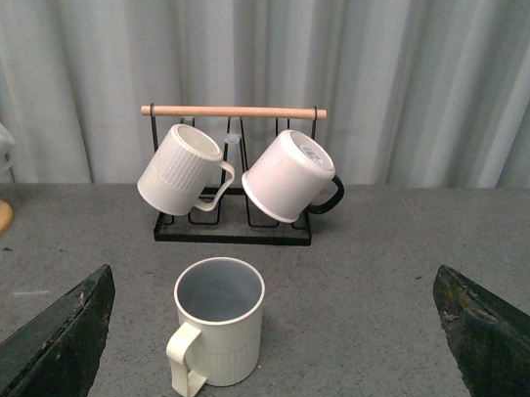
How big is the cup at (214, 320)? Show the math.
Actual span ≈ 12.0 cm
Edge pixels: (209, 384), (221, 257)
Apparent span = √((221 - 209)² + (384 - 257)²) = 128 px
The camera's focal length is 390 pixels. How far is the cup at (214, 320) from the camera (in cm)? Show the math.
Distance = focal length × actual span / apparent span = 390 × 12.0 / 128 = 36.6 cm
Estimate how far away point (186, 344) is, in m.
0.322
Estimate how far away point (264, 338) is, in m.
0.420
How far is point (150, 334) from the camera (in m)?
0.424
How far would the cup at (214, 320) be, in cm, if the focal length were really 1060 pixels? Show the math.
Distance = focal length × actual span / apparent span = 1060 × 12.0 / 128 = 99.4 cm
